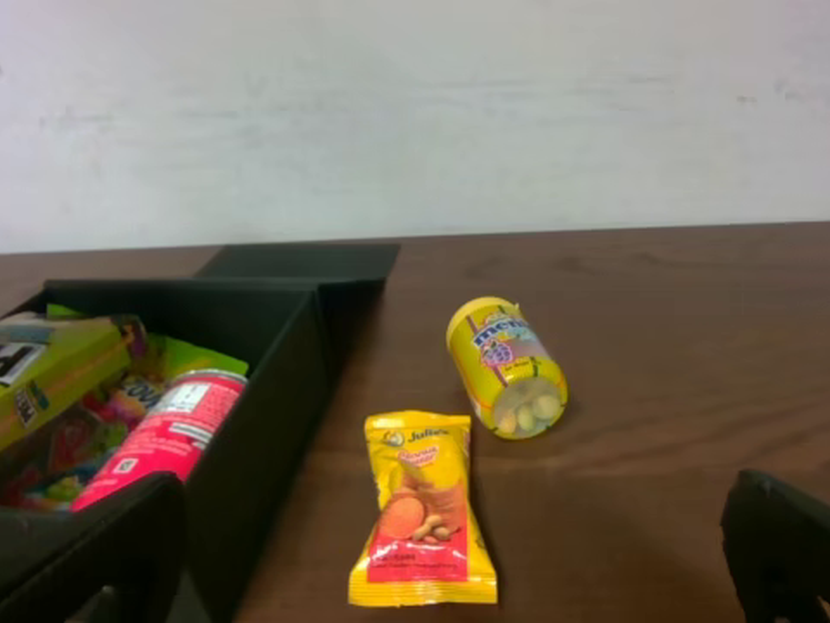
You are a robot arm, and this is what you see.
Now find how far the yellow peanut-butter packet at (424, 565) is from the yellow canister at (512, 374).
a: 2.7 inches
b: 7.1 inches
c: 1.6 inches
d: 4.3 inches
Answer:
d
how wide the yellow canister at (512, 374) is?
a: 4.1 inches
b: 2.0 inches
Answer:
b
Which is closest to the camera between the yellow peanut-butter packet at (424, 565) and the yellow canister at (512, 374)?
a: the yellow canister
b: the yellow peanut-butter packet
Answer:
b
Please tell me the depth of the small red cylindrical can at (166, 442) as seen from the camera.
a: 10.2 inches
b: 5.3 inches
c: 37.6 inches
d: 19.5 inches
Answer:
a
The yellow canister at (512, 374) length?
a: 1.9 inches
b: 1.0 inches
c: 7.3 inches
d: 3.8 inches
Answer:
d
